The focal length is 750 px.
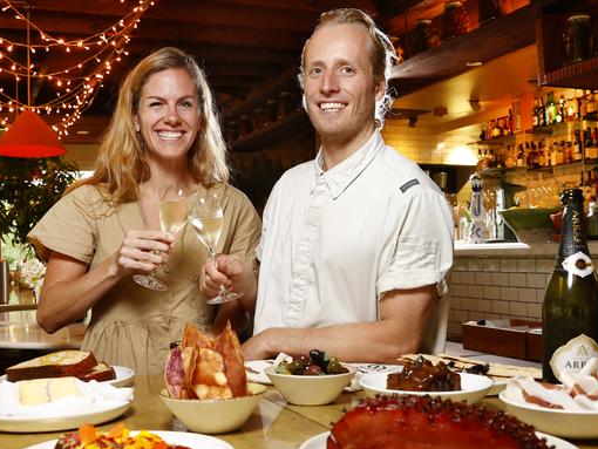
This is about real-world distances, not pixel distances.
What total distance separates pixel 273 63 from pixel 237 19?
1.76 m

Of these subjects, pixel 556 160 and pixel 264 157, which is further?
pixel 264 157

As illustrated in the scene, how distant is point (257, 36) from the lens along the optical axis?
7284 millimetres

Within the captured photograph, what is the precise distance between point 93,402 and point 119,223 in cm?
103

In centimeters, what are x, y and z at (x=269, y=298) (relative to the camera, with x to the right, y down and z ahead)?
(-8, 20, 205)

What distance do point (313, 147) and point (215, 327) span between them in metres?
6.13

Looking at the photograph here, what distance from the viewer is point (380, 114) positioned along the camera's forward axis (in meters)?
2.22

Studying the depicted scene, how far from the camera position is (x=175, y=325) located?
6.81ft

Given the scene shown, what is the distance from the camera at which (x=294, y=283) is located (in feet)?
6.46

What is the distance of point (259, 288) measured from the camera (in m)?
2.10

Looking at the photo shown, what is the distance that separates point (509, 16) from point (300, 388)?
3.93 meters

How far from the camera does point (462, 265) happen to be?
4.80m

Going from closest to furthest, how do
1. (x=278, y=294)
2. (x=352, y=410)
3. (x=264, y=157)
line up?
(x=352, y=410) → (x=278, y=294) → (x=264, y=157)

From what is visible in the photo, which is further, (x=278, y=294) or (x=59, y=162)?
(x=59, y=162)

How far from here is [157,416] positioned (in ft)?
3.83

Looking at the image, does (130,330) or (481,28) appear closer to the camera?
(130,330)

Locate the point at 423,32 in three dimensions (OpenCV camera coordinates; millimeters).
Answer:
(927, -1427, 5587)

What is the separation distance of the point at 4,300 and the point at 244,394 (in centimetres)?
551

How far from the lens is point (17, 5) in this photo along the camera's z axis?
236 inches

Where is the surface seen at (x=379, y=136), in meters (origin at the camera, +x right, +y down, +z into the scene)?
(0.22, -0.24, 2.06)

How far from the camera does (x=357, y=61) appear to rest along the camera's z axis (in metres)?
1.95

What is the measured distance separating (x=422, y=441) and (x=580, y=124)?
6.28m

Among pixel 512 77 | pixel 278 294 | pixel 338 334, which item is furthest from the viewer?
pixel 512 77
